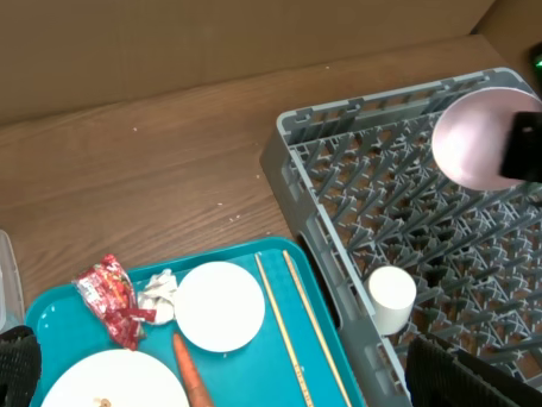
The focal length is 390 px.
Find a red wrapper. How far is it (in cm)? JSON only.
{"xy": [102, 282], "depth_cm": 53.1}
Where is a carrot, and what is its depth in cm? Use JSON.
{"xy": [201, 396], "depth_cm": 48.4}
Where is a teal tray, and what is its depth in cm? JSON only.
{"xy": [249, 376], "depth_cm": 52.0}
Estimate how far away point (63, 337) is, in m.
0.518
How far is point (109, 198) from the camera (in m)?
0.625
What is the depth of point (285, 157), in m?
0.591
